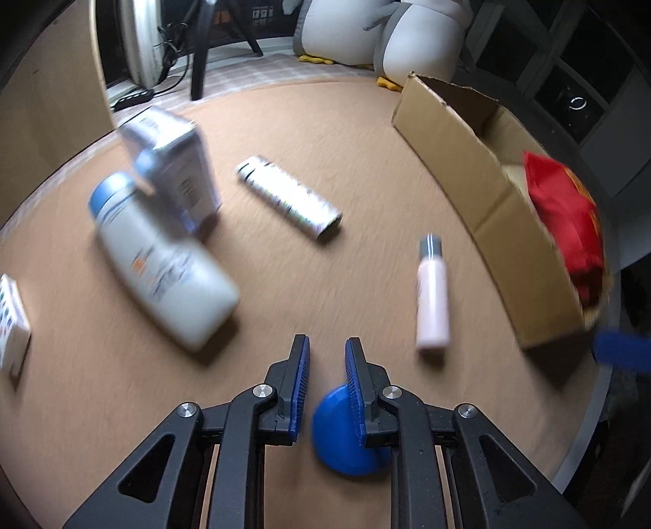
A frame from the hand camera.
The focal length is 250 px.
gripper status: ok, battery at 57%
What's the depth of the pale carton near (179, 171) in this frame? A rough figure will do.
10 centimetres
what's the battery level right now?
it's at 57%
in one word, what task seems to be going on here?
grasping
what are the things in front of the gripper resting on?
they're on a round, plain tan-brown tabletop.
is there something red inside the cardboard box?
yes, there is
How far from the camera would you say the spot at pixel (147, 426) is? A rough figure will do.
9 centimetres
